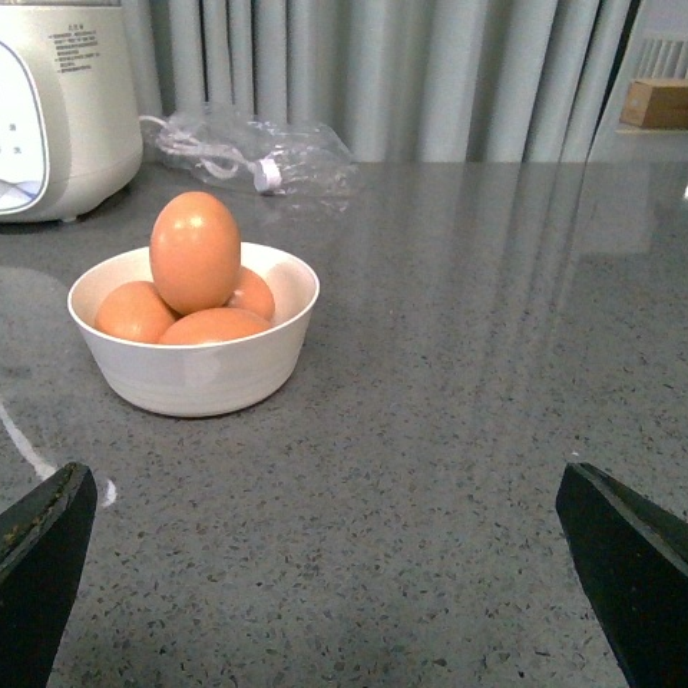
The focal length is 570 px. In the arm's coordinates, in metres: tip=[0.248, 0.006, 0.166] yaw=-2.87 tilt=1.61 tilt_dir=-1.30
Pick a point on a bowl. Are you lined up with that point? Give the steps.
Bowl: pixel (199, 379)
Where the gripper would land if it went straight down: below the picture
Offset right in the picture ≈ -0.039 m
Offset up in the picture ≈ 0.124 m
Picture right, in the arm's axes = (cos(yaw), sin(yaw)) = (cos(-2.87), sin(-2.87)) = (-0.963, -0.268)
Picture up, in the arm's axes = (-sin(yaw), cos(yaw)) = (0.268, -0.963)
Move = offset right × picture right + offset up × picture up = -0.039 × (-0.963, -0.268) + 0.124 × (0.268, -0.963) = (0.071, -0.109) m
New position = tip + move = (0.248, 0.006) + (0.071, -0.109) = (0.319, -0.103) m
Distance to move = √(0.071² + (-0.109)²) = 0.130 m
Lined up (within 0.02 m)? 0.130 ≥ 0.02, so no
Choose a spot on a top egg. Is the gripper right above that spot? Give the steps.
Top egg: pixel (195, 254)
Where the gripper would land if it went straight down: below the picture
Offset right in the picture ≈ -0.042 m
Offset up in the picture ≈ 0.163 m
Picture right, in the arm's axes = (cos(yaw), sin(yaw)) = (cos(-2.87), sin(-2.87)) = (-0.963, -0.268)
Picture up, in the arm's axes = (-sin(yaw), cos(yaw)) = (0.268, -0.963)
Move = offset right × picture right + offset up × picture up = -0.042 × (-0.963, -0.268) + 0.163 × (0.268, -0.963) = (0.084, -0.146) m
New position = tip + move = (0.248, 0.006) + (0.084, -0.146) = (0.332, -0.140) m
Distance to move = √(0.084² + (-0.146)²) = 0.168 m
Lined up (within 0.02 m)? 0.168 ≥ 0.02, so no
